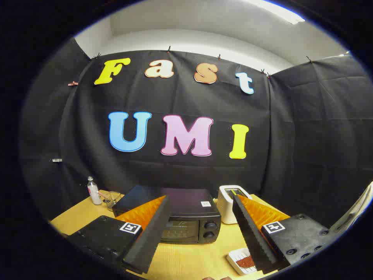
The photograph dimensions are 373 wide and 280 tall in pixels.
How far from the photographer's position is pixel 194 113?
0.903 metres

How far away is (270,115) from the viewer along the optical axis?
1.016 m

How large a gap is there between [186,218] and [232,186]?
1.223ft

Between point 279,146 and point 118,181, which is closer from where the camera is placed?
point 118,181

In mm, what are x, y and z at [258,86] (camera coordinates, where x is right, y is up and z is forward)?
(693, 624, 1022)

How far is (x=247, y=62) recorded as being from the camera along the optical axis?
1.048 meters

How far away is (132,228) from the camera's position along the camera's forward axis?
0.064 meters

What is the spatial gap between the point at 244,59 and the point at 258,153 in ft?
3.969

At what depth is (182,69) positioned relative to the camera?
910 millimetres

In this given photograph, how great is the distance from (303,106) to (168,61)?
1.303m

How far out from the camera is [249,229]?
0.213 ft

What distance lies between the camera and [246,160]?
3.107ft

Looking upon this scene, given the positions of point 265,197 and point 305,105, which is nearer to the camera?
point 305,105

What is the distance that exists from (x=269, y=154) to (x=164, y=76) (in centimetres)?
118.9

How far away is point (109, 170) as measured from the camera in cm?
77.3

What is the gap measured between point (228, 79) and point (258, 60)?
28.06 inches

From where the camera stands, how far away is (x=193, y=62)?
93.4 cm

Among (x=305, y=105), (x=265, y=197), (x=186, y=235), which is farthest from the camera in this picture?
(x=265, y=197)

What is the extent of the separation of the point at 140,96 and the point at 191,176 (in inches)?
30.22

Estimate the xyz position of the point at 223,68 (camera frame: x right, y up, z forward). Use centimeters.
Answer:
(31.7, 77.8, 97.9)

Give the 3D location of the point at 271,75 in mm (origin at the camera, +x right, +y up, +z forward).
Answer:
(950, 890, 1043)

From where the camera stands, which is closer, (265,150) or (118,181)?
(118,181)

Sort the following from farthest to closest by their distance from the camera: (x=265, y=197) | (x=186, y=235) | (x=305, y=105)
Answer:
(x=265, y=197) > (x=305, y=105) > (x=186, y=235)
